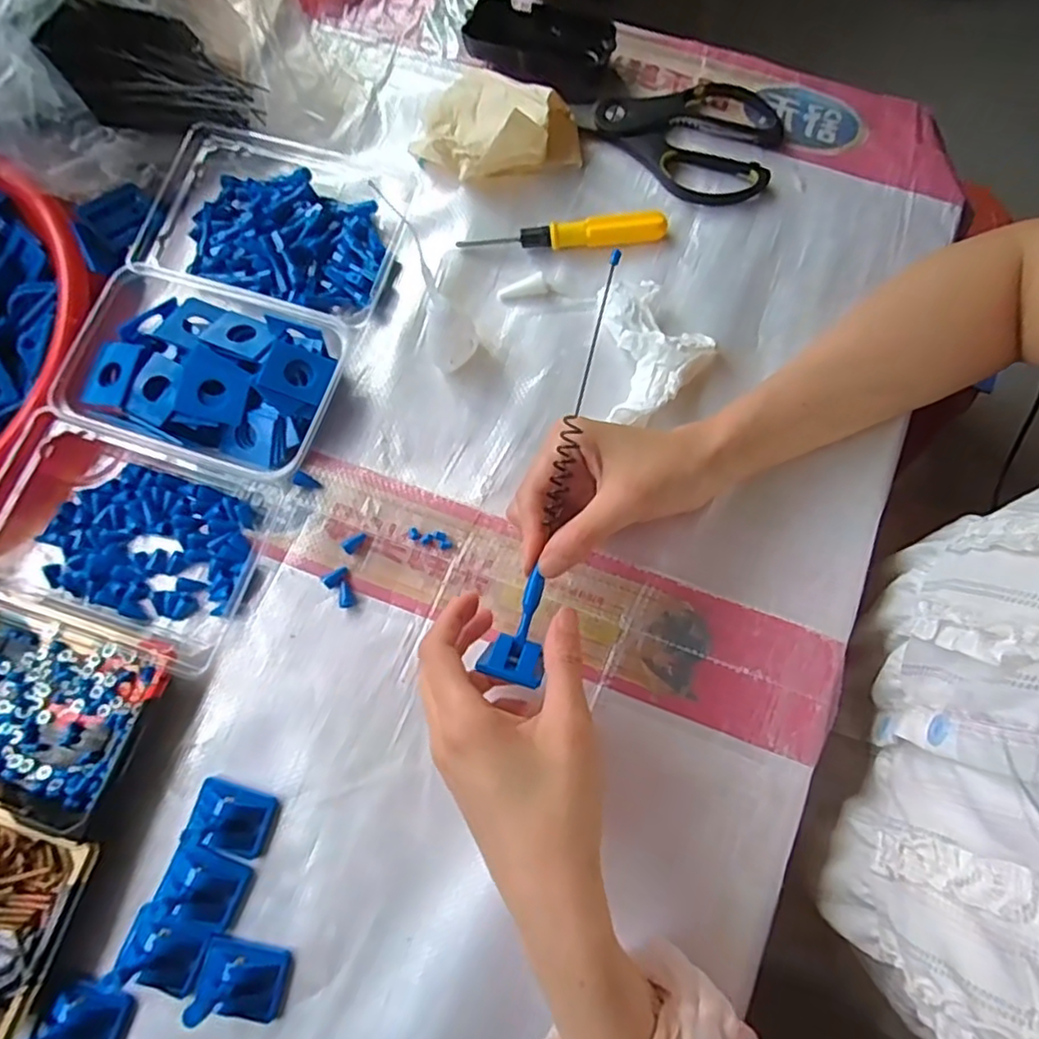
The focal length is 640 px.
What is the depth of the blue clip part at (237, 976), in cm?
32.9
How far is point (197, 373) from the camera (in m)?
0.398
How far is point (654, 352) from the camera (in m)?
0.409
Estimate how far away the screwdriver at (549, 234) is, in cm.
44.8
